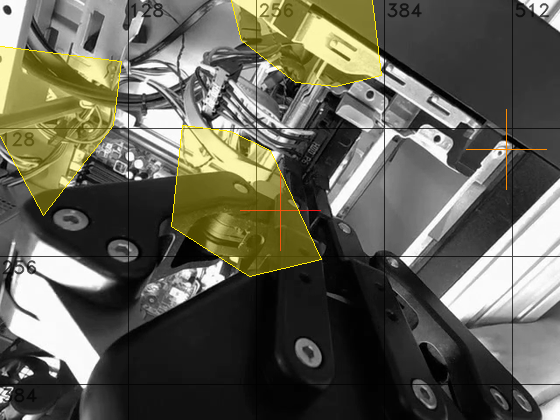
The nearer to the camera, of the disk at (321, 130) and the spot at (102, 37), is the disk at (321, 130).
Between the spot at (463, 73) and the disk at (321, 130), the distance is 6.1 cm.
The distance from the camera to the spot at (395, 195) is 26.3 cm.
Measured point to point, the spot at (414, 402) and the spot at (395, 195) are 21.4 cm apart.
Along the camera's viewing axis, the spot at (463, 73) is 13.0 cm out.
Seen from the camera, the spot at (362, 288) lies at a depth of 9.1 cm.
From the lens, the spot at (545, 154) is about 14.1 cm away.
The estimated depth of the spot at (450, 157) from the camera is 15.5 cm.
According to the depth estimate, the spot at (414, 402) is 6.4 cm from the camera.
